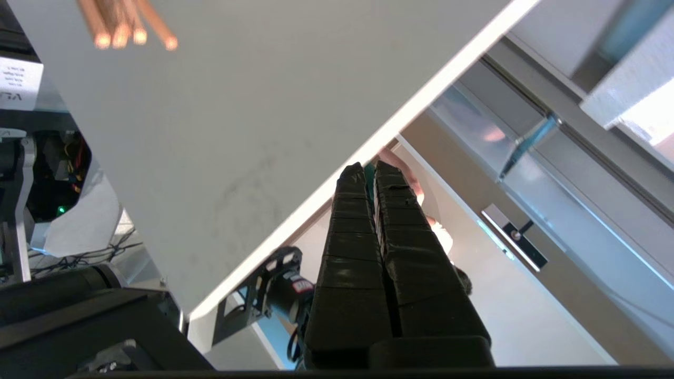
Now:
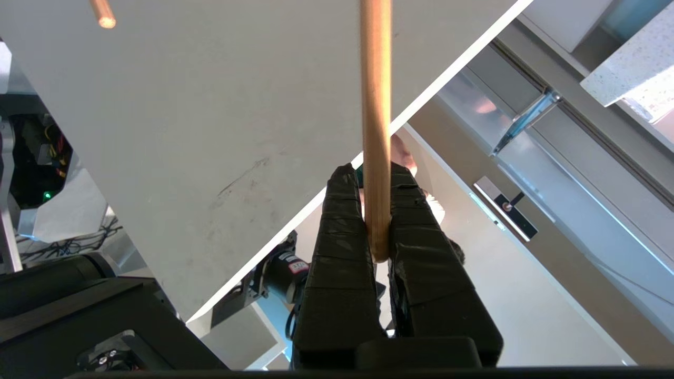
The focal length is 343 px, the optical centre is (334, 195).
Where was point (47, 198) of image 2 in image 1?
[61, 212]
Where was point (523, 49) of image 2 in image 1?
[524, 75]
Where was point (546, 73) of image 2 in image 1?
[547, 97]
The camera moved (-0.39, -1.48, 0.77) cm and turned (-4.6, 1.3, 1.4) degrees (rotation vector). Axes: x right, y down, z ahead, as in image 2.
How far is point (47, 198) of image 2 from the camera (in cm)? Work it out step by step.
Match in image 1: (61, 212)
Lens distortion: small
Corrected for the turn = (61, 212) rotated by (4.6, -1.3, -1.4) degrees = (49, 191)
Shift in y = 191 - 198 = -7 px, too small to triangulate
Depth ≈ 78.7 cm
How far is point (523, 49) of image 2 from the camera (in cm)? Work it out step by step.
Match in image 1: (524, 75)
Lens distortion: small
Corrected for the turn = (524, 75) rotated by (4.6, -1.3, -1.4) degrees = (517, 40)
Shift in y = 40 - 49 = -9 px, too small to triangulate
Depth ≈ 44.4 cm
